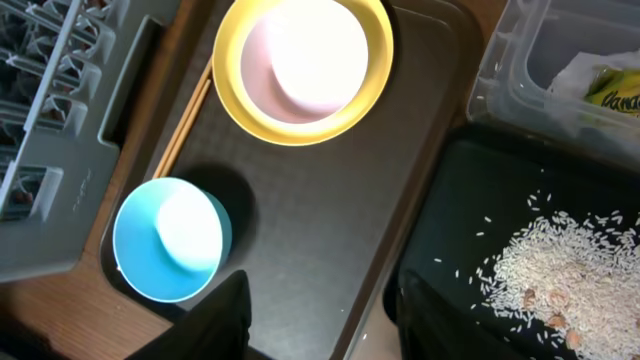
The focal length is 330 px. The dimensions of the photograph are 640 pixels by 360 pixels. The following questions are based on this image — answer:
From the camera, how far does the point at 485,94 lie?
0.987 feet

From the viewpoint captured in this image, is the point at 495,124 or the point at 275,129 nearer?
the point at 495,124

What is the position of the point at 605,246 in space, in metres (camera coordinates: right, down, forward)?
(0.250, 0.059, 0.279)

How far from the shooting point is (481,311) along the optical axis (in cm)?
29.7

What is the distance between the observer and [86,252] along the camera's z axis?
0.387m

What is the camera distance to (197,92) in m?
0.359

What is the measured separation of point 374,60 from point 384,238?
17.3 centimetres

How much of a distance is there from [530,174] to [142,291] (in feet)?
1.251

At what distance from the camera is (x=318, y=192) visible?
33.2 cm

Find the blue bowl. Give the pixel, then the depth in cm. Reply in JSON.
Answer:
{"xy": [171, 240], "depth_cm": 36.1}

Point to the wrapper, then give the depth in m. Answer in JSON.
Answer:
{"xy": [610, 90], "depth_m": 0.243}

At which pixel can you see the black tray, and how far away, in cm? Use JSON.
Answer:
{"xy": [470, 200], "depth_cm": 30.3}

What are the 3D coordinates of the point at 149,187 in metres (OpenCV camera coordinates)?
(-0.167, 0.009, 0.322)

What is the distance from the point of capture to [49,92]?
291 millimetres

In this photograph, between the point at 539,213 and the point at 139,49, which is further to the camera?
the point at 139,49

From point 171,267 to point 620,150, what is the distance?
0.439 meters

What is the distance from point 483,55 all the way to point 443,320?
0.307m

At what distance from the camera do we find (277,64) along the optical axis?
1.100 feet

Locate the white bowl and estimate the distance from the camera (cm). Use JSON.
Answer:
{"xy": [304, 50], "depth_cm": 33.2}

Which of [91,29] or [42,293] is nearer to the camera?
[91,29]

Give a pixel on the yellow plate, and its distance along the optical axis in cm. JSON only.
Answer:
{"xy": [232, 95], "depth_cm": 33.9}

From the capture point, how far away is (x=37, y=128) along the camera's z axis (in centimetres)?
29.3
